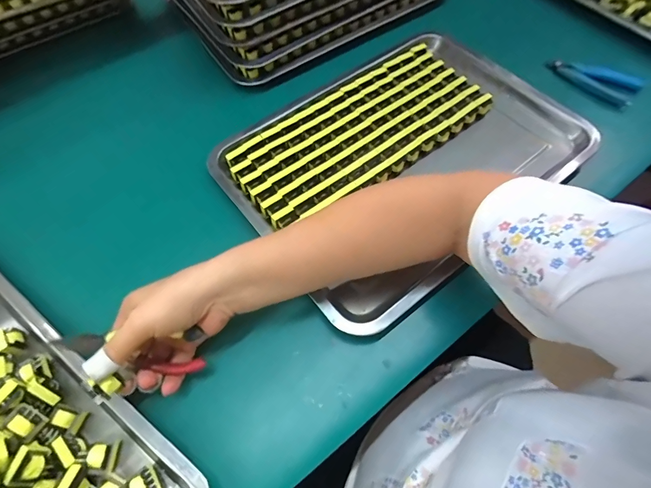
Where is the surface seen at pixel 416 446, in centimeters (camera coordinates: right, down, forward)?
(9.1, 20.3, 36.8)

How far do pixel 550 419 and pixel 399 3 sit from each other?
0.60 metres

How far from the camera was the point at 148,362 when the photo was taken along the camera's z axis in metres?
0.32

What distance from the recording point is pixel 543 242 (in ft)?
0.75

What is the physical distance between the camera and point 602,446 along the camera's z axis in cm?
19.8

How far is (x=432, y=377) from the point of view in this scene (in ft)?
1.49

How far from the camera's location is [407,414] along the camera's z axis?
1.314 ft

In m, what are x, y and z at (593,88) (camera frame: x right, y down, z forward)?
(0.357, -0.207, 0.491)

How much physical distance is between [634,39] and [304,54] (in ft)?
1.50

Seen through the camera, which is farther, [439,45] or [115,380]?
[439,45]

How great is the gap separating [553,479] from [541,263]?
12.4 centimetres

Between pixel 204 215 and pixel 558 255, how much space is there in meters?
0.53

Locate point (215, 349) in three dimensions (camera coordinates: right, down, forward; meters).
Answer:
(-0.102, 0.098, 0.342)

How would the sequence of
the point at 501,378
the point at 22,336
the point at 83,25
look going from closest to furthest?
the point at 22,336, the point at 501,378, the point at 83,25

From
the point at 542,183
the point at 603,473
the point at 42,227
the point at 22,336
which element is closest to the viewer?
the point at 603,473

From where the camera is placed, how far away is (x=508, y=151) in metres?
0.47

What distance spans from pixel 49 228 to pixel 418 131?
539mm

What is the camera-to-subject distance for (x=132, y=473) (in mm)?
302

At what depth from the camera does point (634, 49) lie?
1.630ft

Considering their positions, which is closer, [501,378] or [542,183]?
[542,183]

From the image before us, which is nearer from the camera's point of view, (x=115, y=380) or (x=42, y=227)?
(x=115, y=380)

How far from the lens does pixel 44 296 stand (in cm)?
51.8

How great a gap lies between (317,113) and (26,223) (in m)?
0.45
